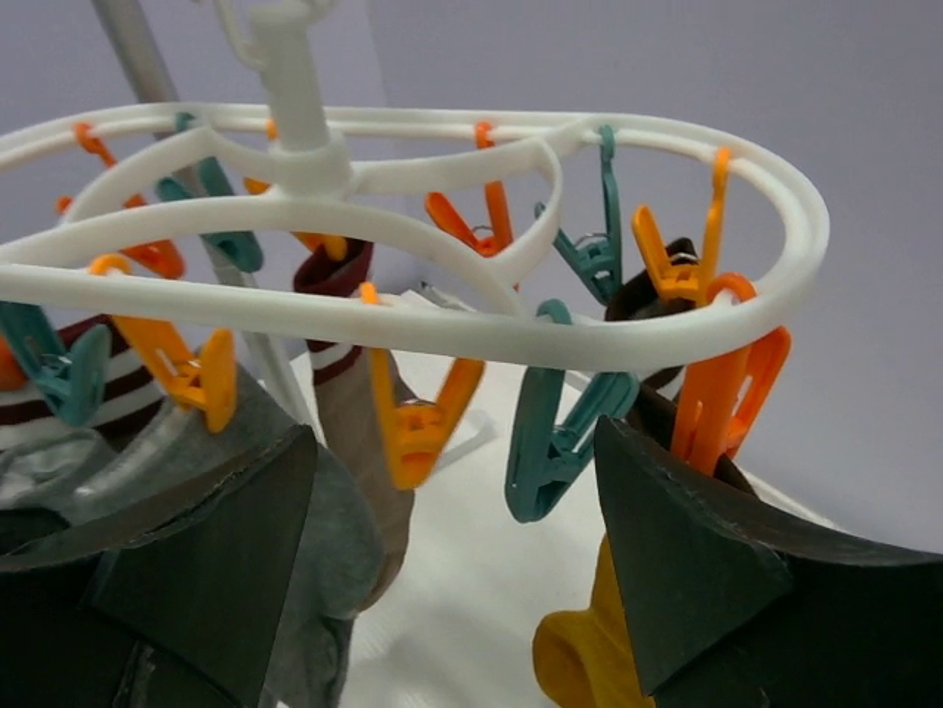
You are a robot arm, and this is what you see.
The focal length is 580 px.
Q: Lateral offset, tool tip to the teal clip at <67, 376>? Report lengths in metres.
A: The TCP must translate sideways to align with the teal clip at <67, 376>, by 0.130m to the left.
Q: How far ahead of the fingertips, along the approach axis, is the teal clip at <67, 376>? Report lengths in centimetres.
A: The teal clip at <67, 376> lies ahead of the gripper tips, along the gripper axis, by 3.8cm.
